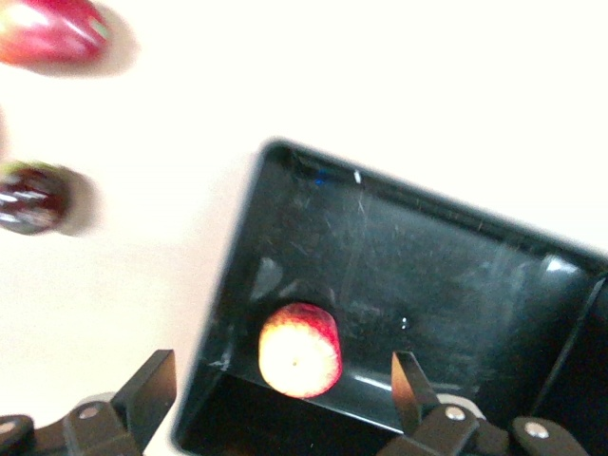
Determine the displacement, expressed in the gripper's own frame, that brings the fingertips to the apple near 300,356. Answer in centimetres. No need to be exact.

1 cm right, 4 cm down, 12 cm forward

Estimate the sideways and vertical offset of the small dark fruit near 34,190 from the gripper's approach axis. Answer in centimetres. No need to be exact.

21 cm left, 8 cm up

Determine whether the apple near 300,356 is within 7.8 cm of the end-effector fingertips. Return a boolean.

false

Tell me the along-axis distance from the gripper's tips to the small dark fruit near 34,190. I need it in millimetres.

around 145 mm

